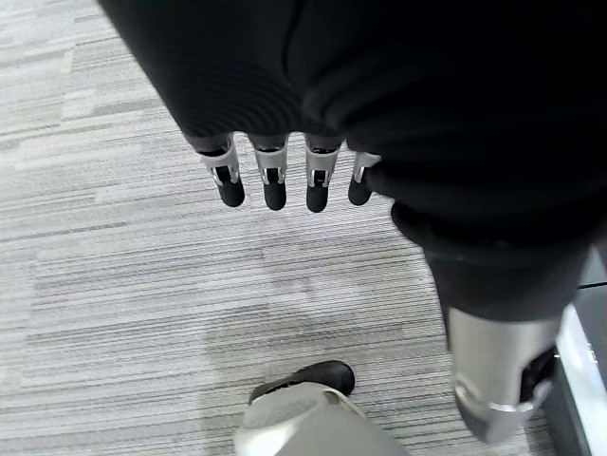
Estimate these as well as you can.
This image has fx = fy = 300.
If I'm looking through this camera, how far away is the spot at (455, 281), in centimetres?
11.9 centimetres
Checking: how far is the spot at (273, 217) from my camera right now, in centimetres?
63.7 centimetres
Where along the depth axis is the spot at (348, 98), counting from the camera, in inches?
3.5 inches
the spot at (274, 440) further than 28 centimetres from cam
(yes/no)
no
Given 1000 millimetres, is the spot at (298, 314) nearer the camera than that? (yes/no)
yes
